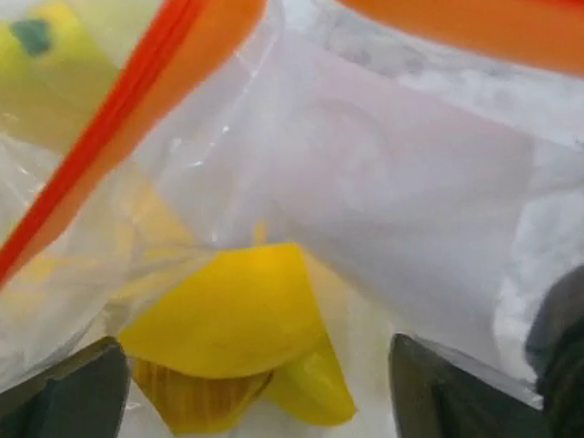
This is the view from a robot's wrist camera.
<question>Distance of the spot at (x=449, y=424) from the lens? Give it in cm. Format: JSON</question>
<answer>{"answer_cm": 9.5}</answer>
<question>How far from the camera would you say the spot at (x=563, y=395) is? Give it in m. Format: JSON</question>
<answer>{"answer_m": 0.059}</answer>
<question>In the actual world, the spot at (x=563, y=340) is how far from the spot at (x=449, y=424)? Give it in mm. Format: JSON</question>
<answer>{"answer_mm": 39}</answer>
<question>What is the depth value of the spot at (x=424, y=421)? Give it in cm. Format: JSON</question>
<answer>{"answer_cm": 11.0}</answer>
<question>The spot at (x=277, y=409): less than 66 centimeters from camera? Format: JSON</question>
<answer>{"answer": true}</answer>
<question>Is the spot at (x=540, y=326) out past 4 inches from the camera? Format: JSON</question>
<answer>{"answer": false}</answer>
